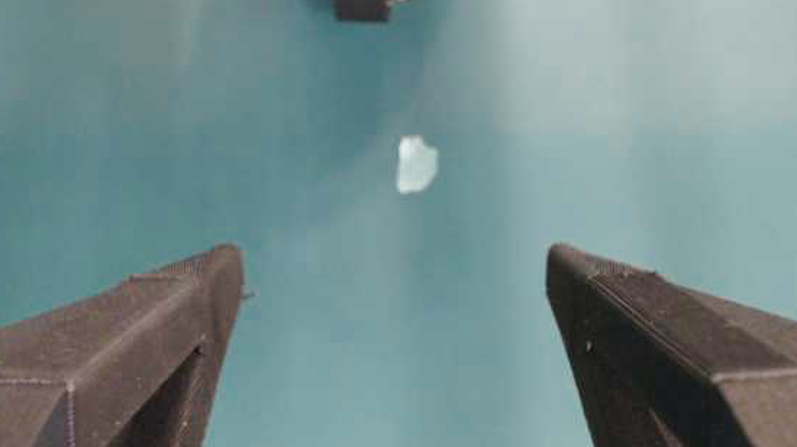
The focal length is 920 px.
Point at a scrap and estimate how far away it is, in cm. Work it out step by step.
Location: (418, 165)
Edges: (417, 135), (417, 193)
Span in pixels = 193 - 135 = 58 px
Physical span ≈ 1.9 cm
Depth = focal length × physical span / span in pixels = 920 × 1.9 / 58 = 30.1 cm
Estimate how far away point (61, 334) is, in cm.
11.1
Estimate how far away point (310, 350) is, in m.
0.272
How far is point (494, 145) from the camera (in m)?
0.291
